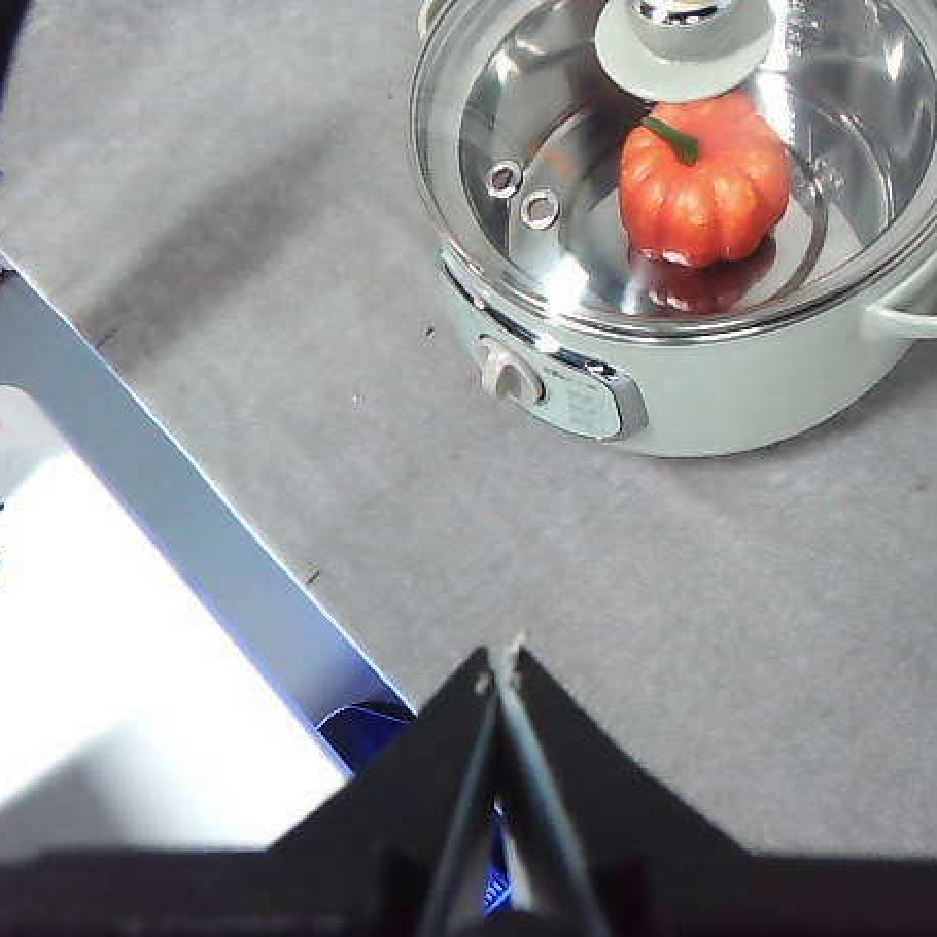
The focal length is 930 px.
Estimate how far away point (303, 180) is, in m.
0.601
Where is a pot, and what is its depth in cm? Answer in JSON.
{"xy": [633, 355], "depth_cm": 37.4}
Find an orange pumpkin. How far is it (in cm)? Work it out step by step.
Pixel: (705, 180)
Edge pixels: (620, 195), (787, 168)
Size in the image = sqrt((787 - 620)^2 + (195 - 168)^2) = 169 px
Physical size ≈ 7.5 cm
Depth = focal length * physical size / size in the image = 930 * 7.5 / 169 = 41.3 cm
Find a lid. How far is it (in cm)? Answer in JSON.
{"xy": [870, 87], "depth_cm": 43.9}
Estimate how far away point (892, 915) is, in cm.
5.4
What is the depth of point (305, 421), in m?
0.536
